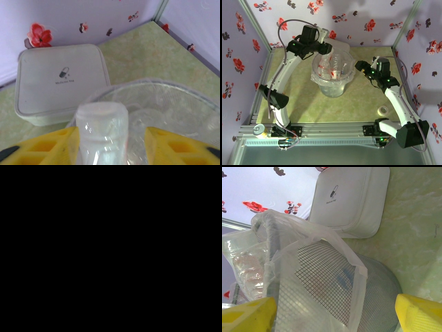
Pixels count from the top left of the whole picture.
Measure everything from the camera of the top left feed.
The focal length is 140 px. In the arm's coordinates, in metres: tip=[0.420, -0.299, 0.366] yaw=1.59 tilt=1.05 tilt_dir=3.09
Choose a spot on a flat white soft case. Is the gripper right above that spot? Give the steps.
Flat white soft case: pixel (58, 79)
Spot straight below the gripper: (96, 152)
Offset right in the picture ≈ -0.125 m
Offset up in the picture ≈ 0.181 m
Picture right, in the arm's axes = (cos(yaw), sin(yaw)) = (cos(1.59), sin(1.59)) = (-0.019, 1.000)
Picture up, in the arm's axes = (-sin(yaw), cos(yaw)) = (-1.000, -0.019)
Move = offset right × picture right + offset up × picture up = -0.125 × (-0.019, 1.000) + 0.181 × (-1.000, -0.019) = (-0.179, -0.128) m
Target = tip + move = (0.420, -0.299) + (-0.179, -0.128) = (0.241, -0.427) m
Distance to move = √((-0.179)² + (-0.128)²) = 0.220 m
Lined up (within 0.02 m)? 0.220 ≥ 0.02, so no
